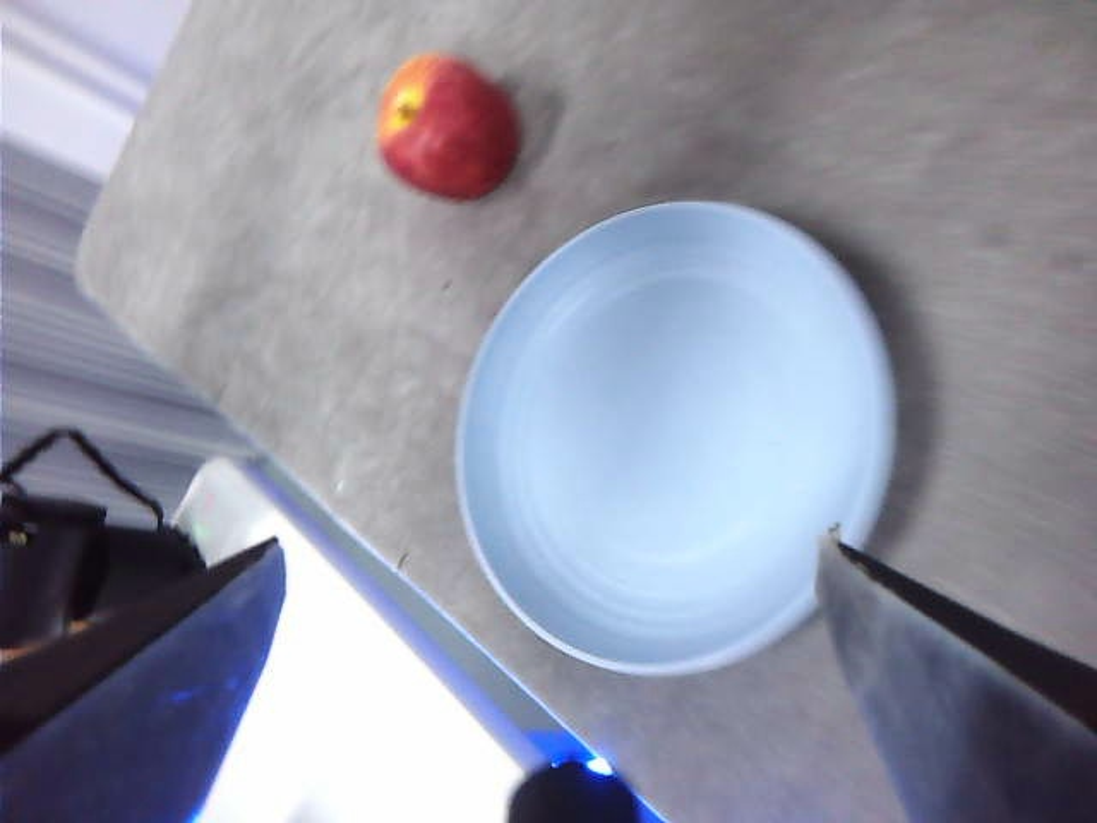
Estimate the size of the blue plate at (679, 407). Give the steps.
True size ≈ 19.4 cm
Edges: (676, 203), (676, 672)
Size in the image = 672 − 203 = 469 px
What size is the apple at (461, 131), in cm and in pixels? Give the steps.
True size ≈ 7.4 cm
Edges: (381, 104), (517, 150)
Size in the image = √((517 − 381)² + (150 − 104)²) = 144 px
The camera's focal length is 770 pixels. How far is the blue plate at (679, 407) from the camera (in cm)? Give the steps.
Distance from the camera = focal length × true size ÷ size in the image = 770 × 19.4 ÷ 469 = 31.9 cm
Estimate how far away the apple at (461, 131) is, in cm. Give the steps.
Distance from the camera = focal length × true size ÷ size in the image = 770 × 7.4 ÷ 144 = 39.6 cm
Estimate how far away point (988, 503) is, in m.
0.269
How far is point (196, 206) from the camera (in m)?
0.628
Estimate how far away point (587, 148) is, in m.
0.405
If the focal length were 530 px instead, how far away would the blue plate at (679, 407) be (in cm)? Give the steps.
Distance from the camera = focal length × true size ÷ size in the image = 530 × 19.4 ÷ 469 = 21.9 cm
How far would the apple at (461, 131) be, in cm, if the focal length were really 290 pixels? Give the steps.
Distance from the camera = focal length × true size ÷ size in the image = 290 × 7.4 ÷ 144 = 14.9 cm
